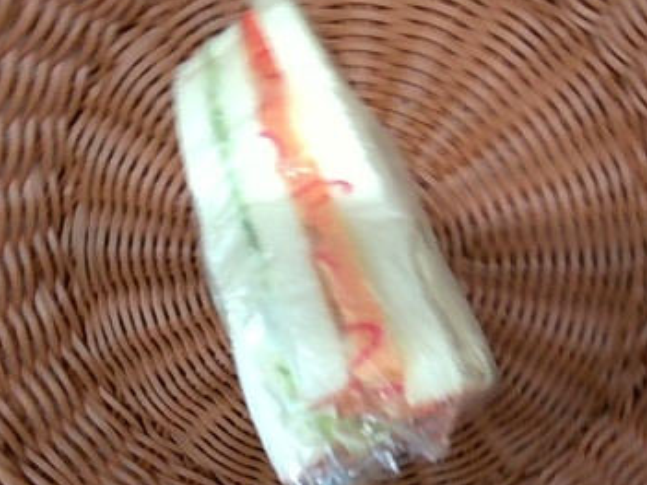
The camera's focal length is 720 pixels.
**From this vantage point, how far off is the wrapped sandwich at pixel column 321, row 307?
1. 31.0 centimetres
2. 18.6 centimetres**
2.

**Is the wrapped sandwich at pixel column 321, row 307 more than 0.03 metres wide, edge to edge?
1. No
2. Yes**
2.

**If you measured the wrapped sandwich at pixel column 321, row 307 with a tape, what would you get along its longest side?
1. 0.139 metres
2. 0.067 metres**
1.

